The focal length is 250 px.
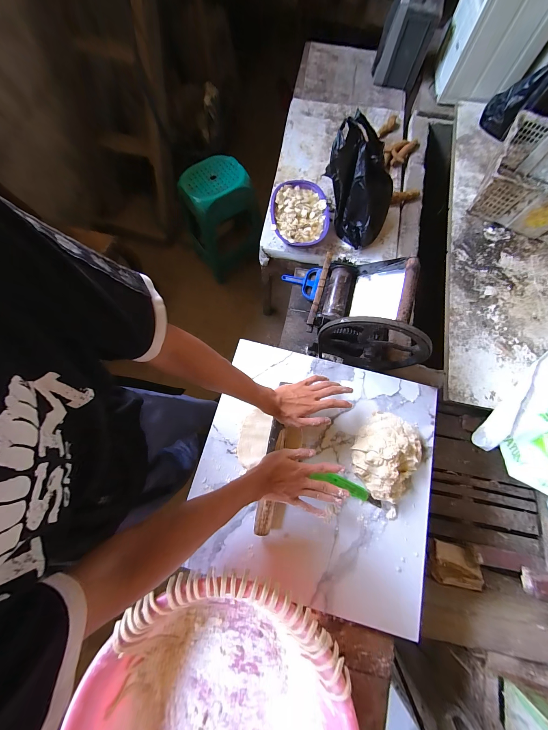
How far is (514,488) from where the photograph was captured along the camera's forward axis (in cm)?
89.7

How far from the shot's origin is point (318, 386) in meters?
0.515

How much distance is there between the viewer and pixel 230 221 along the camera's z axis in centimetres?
162.7

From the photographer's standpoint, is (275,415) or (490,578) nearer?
(275,415)

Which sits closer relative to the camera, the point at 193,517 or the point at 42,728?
the point at 42,728

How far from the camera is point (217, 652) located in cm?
45.6

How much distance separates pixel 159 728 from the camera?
0.425m

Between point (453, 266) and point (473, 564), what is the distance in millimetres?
1030

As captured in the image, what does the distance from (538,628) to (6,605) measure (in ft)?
3.672

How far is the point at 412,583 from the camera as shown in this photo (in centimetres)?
49.1

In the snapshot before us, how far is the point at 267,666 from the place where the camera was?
452 millimetres

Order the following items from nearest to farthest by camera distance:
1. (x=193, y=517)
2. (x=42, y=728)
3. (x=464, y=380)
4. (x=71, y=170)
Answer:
(x=42, y=728) < (x=193, y=517) < (x=464, y=380) < (x=71, y=170)

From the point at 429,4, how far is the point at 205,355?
1.961m

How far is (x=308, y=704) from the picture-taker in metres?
0.419

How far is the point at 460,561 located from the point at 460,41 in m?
2.012

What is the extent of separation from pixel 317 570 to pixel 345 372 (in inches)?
16.36

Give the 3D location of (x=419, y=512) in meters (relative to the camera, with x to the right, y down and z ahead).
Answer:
(0.303, 0.309, 0.521)

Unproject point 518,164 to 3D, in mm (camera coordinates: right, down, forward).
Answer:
(1029, -846, 1068)

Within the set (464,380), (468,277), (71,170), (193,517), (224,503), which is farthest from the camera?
(71,170)

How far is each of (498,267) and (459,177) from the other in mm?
449

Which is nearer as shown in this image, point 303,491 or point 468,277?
point 303,491

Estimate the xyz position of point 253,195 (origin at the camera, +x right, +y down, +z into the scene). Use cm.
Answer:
(-9.9, -80.8, 119.5)

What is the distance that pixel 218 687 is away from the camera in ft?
1.452
